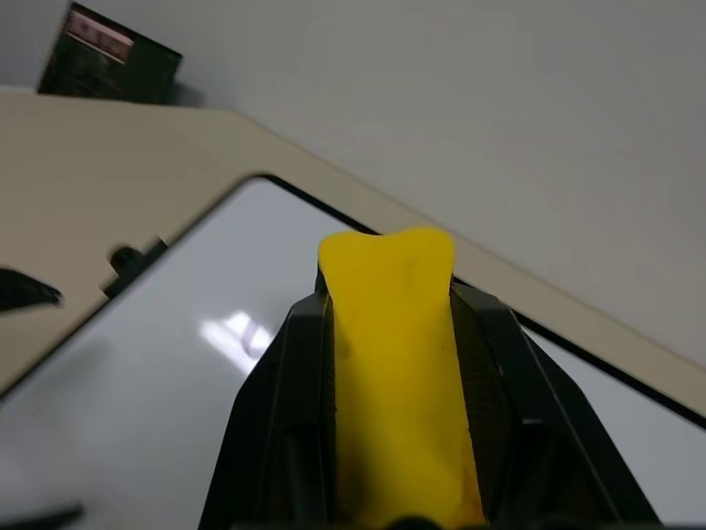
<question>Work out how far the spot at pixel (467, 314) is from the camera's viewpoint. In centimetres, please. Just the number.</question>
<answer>8.6</answer>
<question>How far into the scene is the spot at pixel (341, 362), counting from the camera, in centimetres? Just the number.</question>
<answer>9.1</answer>
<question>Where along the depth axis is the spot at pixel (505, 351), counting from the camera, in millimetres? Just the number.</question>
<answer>71</answer>
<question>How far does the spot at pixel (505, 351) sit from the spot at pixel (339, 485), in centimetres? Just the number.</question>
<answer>3.8</answer>
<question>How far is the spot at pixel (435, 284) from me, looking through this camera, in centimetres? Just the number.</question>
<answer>10.1</answer>
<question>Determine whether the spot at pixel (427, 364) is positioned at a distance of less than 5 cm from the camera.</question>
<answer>no</answer>
